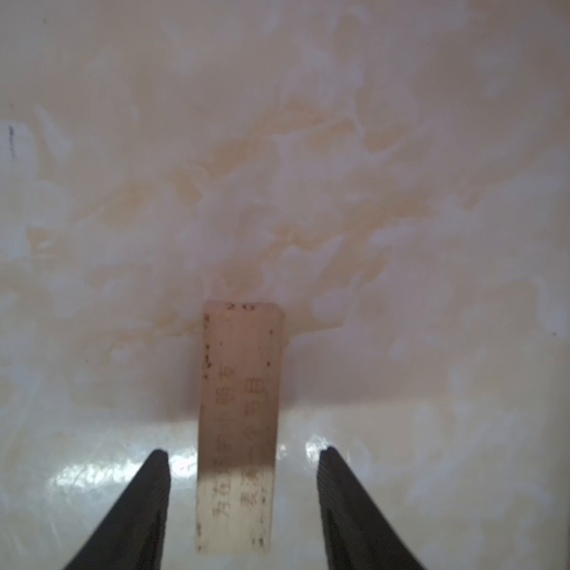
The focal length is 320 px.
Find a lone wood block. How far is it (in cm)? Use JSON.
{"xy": [237, 375], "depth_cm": 9.5}
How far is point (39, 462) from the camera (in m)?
0.109
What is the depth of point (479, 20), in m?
0.099
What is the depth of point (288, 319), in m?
0.109
